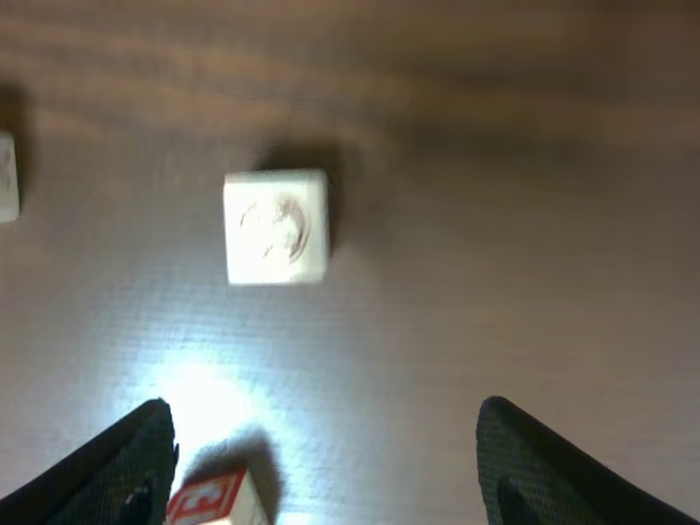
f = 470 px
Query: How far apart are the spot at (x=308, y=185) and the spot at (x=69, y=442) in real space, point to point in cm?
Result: 14.5 cm
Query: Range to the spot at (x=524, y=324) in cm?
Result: 17.5 cm
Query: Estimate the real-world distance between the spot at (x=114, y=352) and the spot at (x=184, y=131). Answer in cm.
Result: 8.8 cm
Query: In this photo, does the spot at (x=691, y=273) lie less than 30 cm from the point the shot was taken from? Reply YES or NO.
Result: YES
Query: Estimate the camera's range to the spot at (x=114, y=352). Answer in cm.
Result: 17.7 cm
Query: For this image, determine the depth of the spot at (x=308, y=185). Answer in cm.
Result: 13.8 cm
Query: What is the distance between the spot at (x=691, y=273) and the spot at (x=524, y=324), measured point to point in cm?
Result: 5.9 cm
